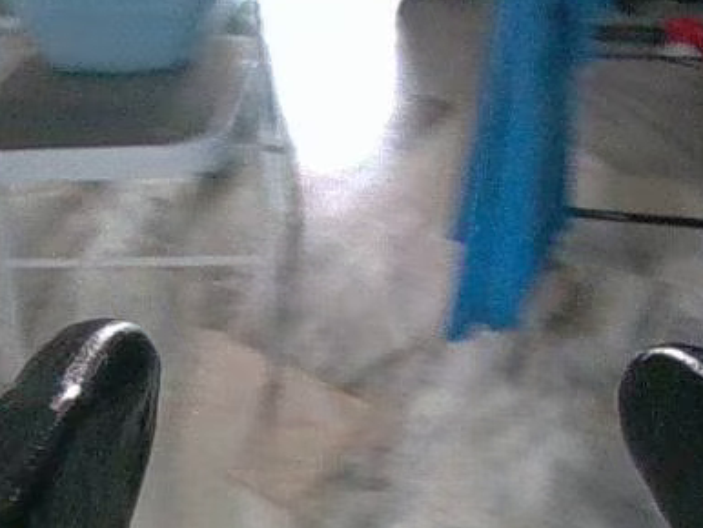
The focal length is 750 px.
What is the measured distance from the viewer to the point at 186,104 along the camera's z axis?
3.121 ft

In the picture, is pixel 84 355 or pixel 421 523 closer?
pixel 84 355

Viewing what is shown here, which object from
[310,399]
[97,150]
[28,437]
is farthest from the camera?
[310,399]

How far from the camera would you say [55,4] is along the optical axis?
39.28 inches

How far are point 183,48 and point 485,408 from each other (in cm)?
65.4

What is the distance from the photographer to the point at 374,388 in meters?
1.100

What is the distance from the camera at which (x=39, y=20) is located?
1.008 metres

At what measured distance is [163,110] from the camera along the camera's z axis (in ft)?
3.091

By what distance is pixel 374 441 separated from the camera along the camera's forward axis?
3.364ft

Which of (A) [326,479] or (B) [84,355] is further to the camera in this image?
(A) [326,479]

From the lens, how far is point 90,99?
980 mm

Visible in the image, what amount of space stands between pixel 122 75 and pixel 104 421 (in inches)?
40.42

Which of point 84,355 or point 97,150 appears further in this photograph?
point 97,150

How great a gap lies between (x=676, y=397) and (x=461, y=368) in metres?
1.054

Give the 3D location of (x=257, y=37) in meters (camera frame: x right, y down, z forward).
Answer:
(-0.127, -0.306, 1.038)

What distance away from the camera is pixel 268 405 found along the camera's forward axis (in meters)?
1.084

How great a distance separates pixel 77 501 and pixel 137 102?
3.125ft

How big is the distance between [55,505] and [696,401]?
70mm

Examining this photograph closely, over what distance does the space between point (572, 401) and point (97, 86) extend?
2.602ft

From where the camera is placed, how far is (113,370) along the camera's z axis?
0.085 meters

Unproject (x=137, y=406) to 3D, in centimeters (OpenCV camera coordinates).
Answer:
(-2.6, 1.8, 9.0)

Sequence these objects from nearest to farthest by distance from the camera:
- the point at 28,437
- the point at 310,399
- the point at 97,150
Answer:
the point at 28,437, the point at 97,150, the point at 310,399

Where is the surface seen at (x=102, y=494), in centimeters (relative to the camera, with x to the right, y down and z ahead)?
(-2.7, 2.5, 7.8)
